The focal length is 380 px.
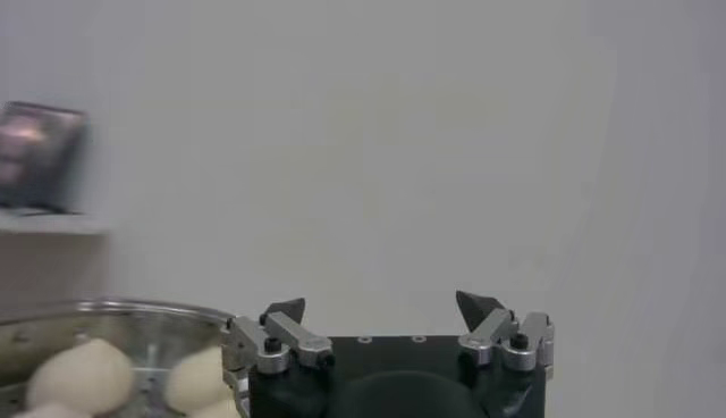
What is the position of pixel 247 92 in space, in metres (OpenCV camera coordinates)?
(-0.246, -0.257, 0.777)

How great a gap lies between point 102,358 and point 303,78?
0.569 metres

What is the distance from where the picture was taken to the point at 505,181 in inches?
21.77

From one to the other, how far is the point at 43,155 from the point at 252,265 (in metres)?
0.694

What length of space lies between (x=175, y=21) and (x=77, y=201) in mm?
514

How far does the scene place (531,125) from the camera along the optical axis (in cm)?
55.5

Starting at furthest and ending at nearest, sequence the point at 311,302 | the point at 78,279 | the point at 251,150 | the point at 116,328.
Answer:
1. the point at 78,279
2. the point at 251,150
3. the point at 311,302
4. the point at 116,328

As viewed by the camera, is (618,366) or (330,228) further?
(330,228)

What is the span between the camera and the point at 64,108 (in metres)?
1.022

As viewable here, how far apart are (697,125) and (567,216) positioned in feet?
0.648

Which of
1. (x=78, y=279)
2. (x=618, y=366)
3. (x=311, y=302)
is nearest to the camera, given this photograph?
(x=618, y=366)

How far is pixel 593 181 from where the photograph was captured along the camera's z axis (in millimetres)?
514

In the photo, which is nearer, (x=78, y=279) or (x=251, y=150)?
(x=251, y=150)

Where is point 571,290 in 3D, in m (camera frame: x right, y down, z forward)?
(0.278, 0.100, 0.503)

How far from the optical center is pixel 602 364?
0.487m

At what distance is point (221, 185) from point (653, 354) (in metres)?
0.765

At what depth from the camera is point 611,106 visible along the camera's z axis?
52.1 centimetres

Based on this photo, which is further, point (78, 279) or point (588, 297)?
point (78, 279)

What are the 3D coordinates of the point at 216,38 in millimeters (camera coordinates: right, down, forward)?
(-337, -400, 836)

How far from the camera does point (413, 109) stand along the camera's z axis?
0.633 metres

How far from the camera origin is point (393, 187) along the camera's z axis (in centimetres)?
62.6

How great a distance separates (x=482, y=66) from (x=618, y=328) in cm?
42.9

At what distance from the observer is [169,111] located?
858mm
